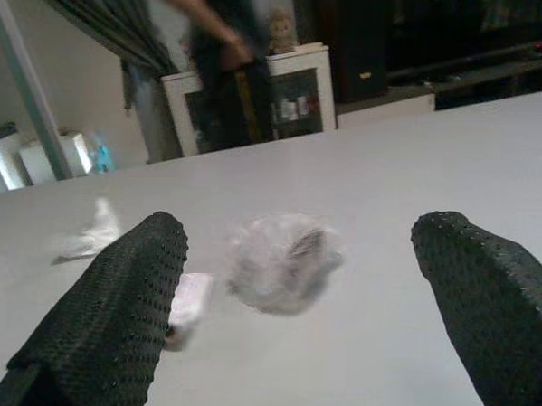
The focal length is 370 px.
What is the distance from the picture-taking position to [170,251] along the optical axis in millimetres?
91

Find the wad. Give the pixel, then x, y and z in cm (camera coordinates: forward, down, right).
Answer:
(281, 260), at (29.4, 4.6, 0.9)

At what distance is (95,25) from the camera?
1.267 metres

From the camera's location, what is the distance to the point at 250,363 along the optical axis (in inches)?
8.73

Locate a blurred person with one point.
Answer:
[210,46]

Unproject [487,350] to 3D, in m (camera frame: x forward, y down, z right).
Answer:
(0.072, 0.029, 0.043)

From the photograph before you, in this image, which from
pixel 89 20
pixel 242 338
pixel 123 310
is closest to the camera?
pixel 123 310

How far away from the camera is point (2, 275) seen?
1.272ft

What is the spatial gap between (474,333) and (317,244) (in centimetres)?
22.0

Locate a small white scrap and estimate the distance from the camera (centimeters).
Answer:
(189,296), 28.6 centimeters

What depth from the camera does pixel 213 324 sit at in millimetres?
258

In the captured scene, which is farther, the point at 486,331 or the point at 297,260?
the point at 297,260

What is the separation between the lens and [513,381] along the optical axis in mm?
64

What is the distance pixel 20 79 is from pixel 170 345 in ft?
4.556

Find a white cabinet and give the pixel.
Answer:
[287, 91]

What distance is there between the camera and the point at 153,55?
4.459ft

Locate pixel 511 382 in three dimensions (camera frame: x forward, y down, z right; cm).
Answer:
(6.5, 3.2, 4.3)

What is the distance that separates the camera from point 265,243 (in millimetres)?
314

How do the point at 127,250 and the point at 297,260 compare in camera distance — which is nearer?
the point at 127,250

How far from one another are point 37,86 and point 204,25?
0.725 metres

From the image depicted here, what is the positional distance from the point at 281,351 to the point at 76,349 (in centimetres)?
18.7
